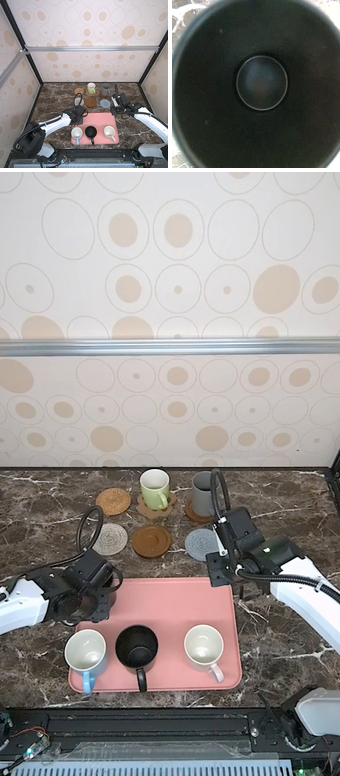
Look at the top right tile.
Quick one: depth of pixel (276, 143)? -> 2.8 in
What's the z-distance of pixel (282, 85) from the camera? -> 4.9 in
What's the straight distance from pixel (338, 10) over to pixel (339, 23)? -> 0.7 in
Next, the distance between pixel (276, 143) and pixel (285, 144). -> 0.3 in
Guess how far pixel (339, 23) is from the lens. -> 4.8 in
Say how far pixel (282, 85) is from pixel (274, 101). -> 1.0 in
